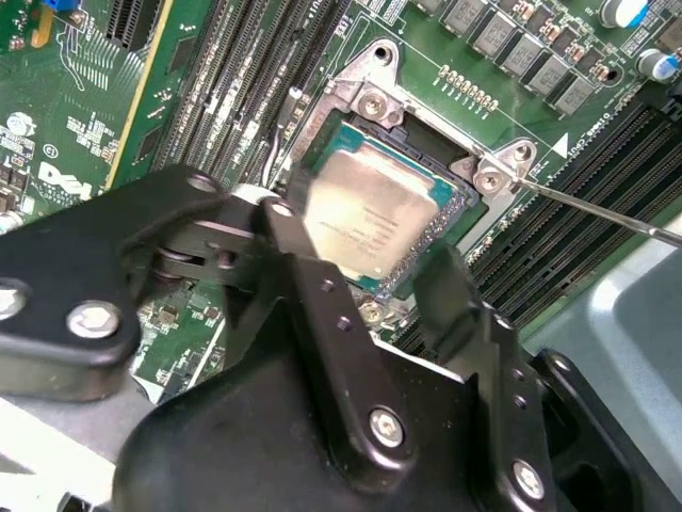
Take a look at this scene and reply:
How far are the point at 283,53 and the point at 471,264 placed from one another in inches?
3.96

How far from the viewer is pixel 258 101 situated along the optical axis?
13.4 cm

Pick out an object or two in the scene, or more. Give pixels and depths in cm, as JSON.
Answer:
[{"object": "open socket", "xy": [368, 101], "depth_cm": 12.7}, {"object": "cpu", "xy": [378, 219], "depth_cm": 14.8}]

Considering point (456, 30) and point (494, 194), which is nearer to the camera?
point (456, 30)

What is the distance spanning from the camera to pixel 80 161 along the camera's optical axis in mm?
150

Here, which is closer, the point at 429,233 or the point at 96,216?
the point at 96,216

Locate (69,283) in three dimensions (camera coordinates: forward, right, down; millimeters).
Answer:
(62, -40, 4)

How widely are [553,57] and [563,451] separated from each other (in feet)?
0.34

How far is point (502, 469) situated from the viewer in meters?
0.07

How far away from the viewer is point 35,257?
0.06 meters

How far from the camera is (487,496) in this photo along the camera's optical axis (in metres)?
0.07

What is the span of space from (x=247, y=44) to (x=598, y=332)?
15.9 cm

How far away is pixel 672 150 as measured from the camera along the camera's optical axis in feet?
0.44

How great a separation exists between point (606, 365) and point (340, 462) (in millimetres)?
131

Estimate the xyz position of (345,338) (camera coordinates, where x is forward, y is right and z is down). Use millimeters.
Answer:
(76, 1, 15)

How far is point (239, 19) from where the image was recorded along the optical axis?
0.395ft

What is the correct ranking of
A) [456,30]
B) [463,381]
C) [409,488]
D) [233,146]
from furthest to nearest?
[233,146], [456,30], [463,381], [409,488]

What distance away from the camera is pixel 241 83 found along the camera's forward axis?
0.427 ft
